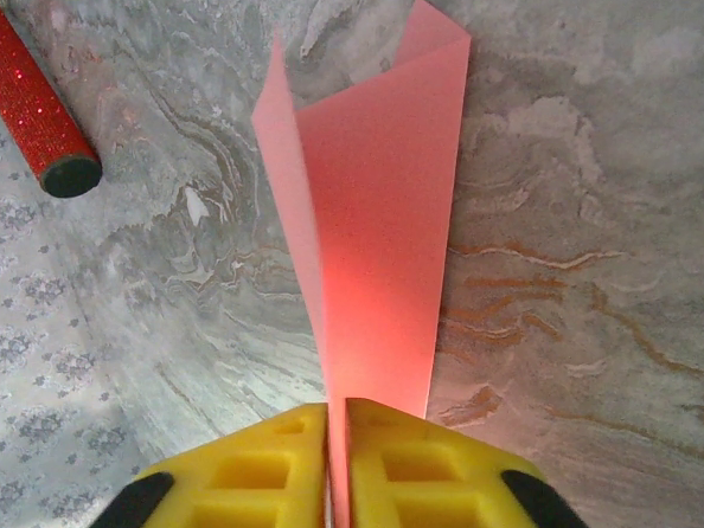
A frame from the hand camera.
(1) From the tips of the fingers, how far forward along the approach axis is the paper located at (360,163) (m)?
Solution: Around 0.037 m forward.
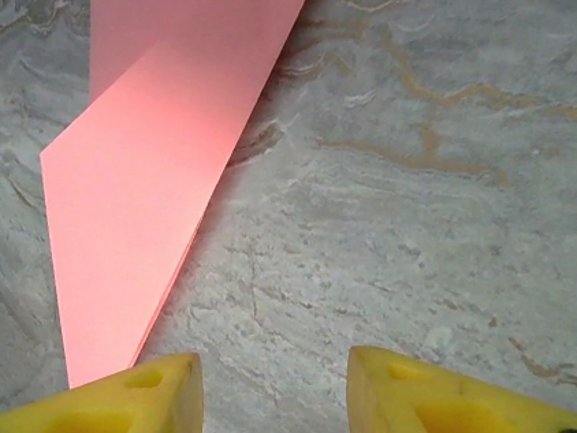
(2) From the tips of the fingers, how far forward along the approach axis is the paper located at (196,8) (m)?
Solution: Around 0.097 m forward.
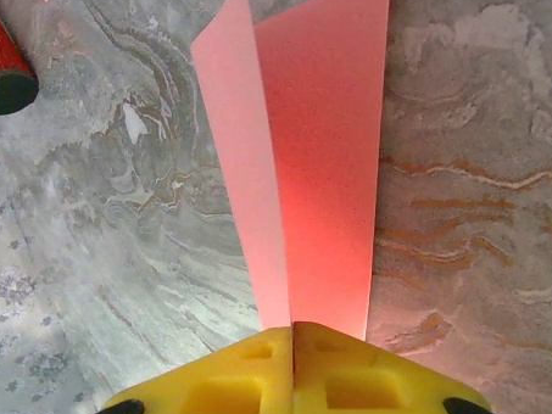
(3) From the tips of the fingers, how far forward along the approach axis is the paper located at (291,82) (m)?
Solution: Around 0.044 m forward.
